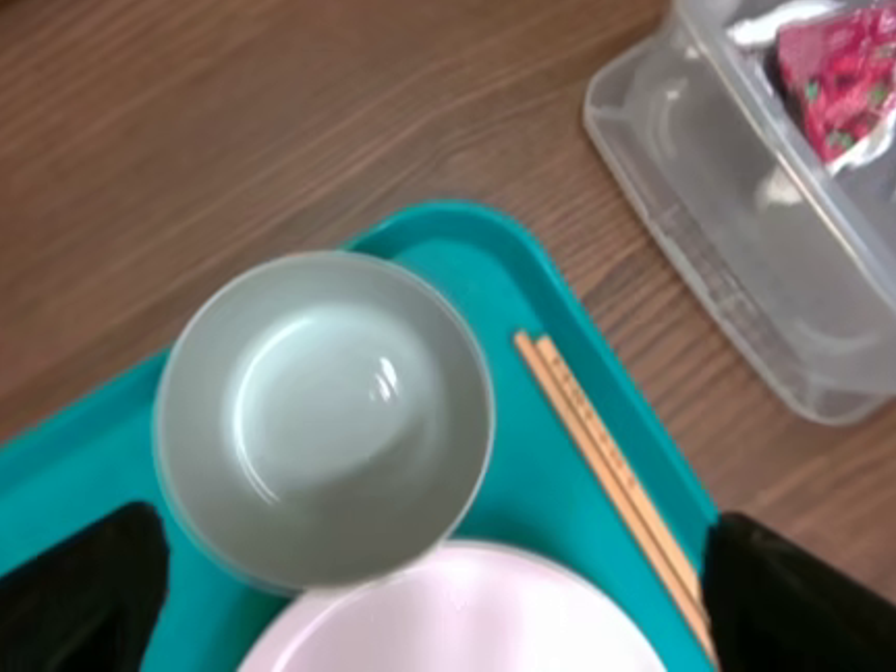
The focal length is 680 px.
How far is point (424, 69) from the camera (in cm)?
31.7
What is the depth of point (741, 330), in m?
0.30
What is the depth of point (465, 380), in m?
0.26
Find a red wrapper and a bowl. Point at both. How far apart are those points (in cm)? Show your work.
Red wrapper: at (857, 57), depth ≈ 27.5 cm
Bowl: at (326, 409), depth ≈ 28.5 cm
Gap across the image ≈ 26.4 cm
Depth gap = 28.5 - 27.5 = 1.0 cm
Straight-line distance = √(gap across the image² + depth gap²) = √(26.4² + 1.0²) = 26.4 cm
